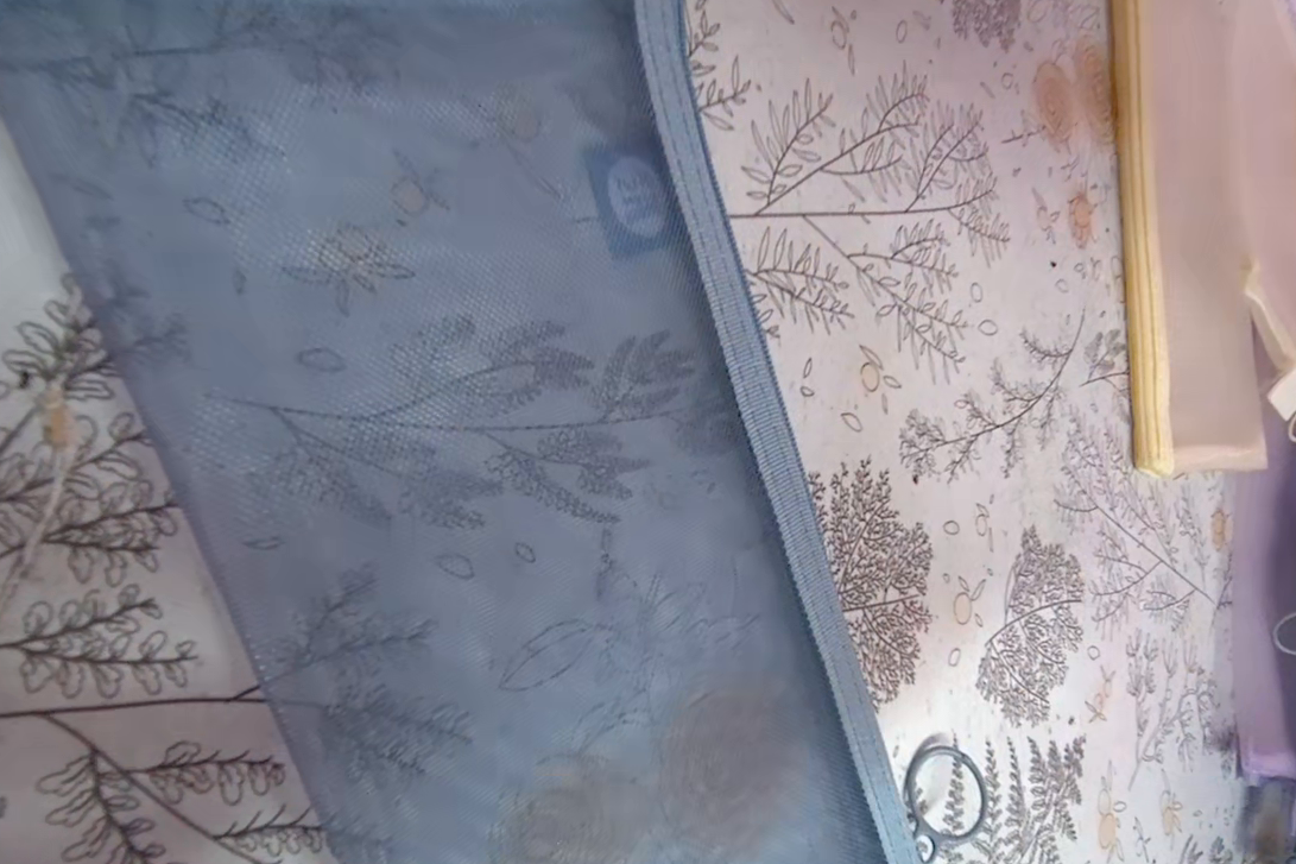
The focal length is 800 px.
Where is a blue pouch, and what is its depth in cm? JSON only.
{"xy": [362, 147], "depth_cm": 12.9}
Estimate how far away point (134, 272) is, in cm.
10.9
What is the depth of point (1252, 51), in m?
0.40
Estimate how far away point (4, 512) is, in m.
0.10
